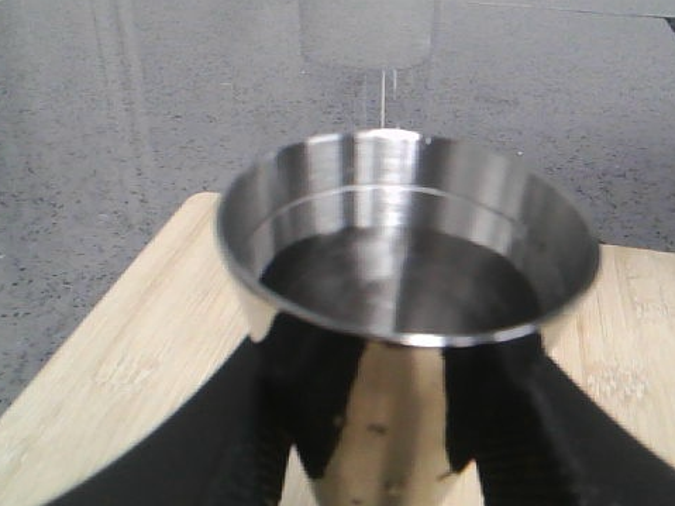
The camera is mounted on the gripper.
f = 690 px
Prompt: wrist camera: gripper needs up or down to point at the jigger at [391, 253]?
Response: up

